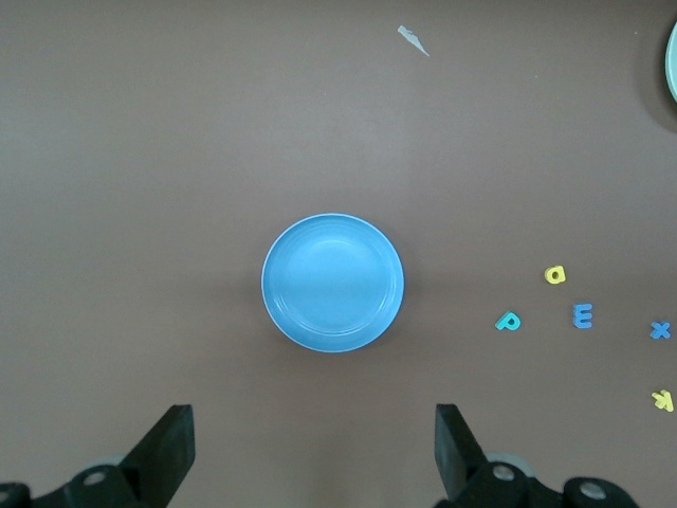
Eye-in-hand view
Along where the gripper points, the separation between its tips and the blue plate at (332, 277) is 0.425 m.
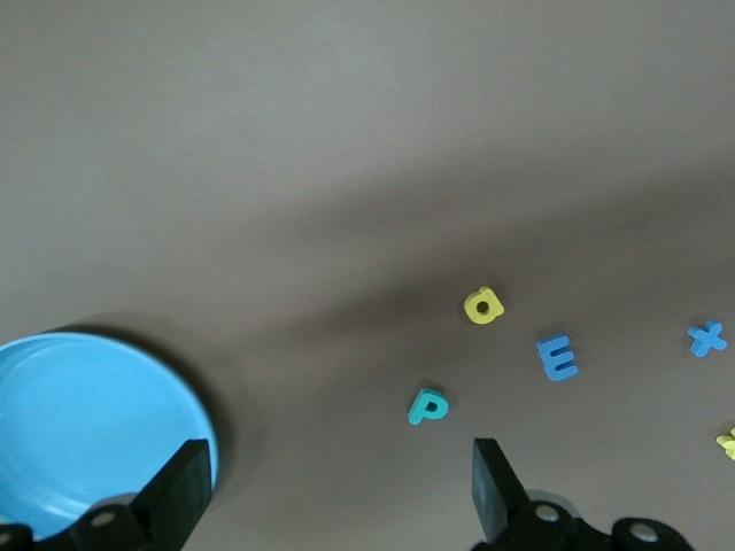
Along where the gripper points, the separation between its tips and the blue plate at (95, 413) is 0.181 m.
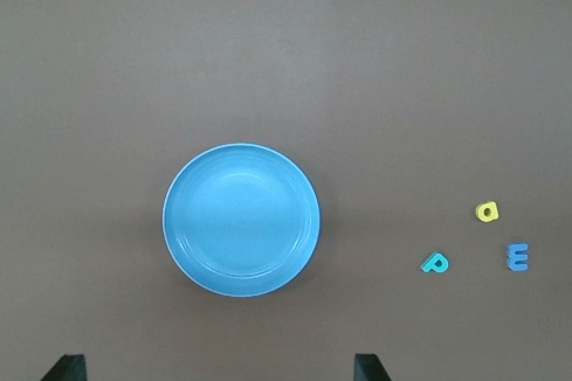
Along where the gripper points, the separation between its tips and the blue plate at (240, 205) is 0.425 m.
